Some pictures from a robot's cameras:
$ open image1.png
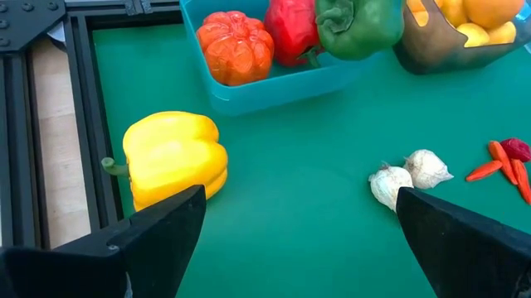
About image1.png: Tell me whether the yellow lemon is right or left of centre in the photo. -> Right
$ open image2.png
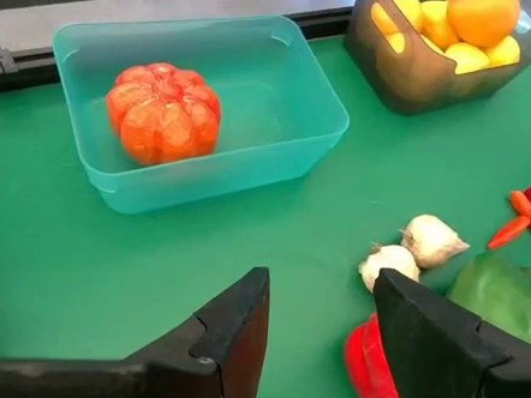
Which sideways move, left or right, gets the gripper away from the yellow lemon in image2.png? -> Left
